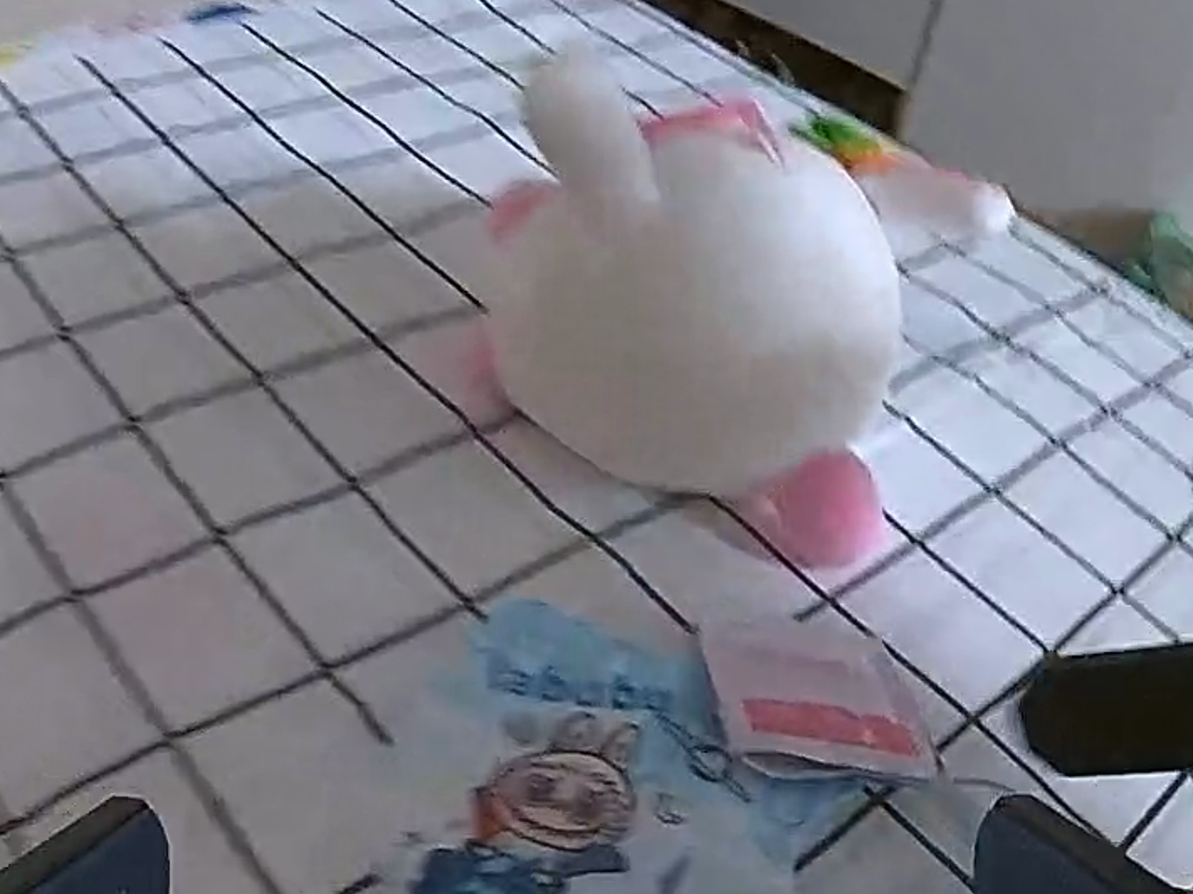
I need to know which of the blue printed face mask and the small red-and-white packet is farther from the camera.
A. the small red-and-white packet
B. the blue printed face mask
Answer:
A
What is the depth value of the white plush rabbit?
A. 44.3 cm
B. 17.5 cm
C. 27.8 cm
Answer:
C
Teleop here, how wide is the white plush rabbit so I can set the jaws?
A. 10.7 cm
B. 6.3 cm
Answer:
A
